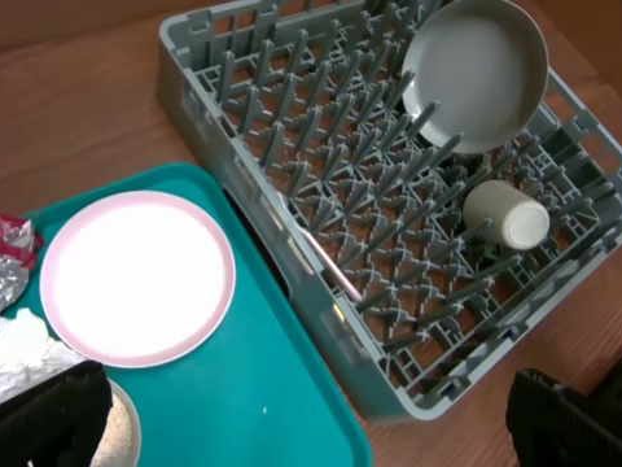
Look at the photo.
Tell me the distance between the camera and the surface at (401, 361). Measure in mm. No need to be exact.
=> 479
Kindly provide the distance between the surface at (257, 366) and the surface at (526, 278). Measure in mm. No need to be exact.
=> 375
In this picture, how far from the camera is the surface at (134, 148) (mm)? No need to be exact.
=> 501
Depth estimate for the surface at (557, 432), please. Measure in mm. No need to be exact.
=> 78
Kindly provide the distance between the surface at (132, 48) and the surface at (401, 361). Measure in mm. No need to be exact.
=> 523
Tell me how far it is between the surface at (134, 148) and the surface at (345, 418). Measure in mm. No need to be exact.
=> 388
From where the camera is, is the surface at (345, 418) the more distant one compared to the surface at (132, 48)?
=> no
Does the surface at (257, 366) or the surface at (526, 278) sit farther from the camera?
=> surface at (526, 278)
